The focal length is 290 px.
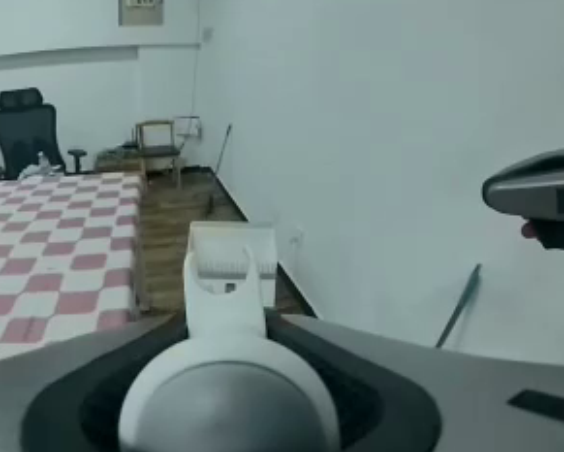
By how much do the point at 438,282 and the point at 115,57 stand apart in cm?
310.4

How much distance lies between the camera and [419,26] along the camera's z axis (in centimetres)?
70.0

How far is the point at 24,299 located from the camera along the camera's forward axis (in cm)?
45.5

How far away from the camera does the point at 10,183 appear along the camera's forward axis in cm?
89.0

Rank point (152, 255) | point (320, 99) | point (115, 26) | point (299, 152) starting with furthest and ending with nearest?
point (115, 26)
point (152, 255)
point (299, 152)
point (320, 99)

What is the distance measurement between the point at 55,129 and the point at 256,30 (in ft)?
5.400

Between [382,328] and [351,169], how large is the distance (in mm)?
587

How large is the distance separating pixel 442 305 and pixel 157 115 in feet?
9.647

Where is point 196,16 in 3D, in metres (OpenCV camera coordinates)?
(-0.791, -2.095, 2.393)

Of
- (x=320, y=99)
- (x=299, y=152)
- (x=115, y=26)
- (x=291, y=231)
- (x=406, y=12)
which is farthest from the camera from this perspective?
(x=115, y=26)

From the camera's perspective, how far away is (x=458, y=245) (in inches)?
30.06

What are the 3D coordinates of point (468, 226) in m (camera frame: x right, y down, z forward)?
(0.480, 0.012, 0.730)

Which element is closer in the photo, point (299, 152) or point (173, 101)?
point (299, 152)

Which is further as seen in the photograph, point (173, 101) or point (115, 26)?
point (173, 101)

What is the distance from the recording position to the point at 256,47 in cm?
161.5

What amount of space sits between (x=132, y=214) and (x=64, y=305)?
1.307ft

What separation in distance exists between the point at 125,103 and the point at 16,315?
278.4cm

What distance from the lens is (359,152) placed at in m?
1.050

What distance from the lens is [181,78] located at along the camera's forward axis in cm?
266.1

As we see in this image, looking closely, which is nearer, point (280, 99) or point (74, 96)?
point (280, 99)

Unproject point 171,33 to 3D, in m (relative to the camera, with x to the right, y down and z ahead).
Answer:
(-1.045, -1.899, 2.376)

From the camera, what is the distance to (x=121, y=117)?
8.505 feet

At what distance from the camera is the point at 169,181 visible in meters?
2.896
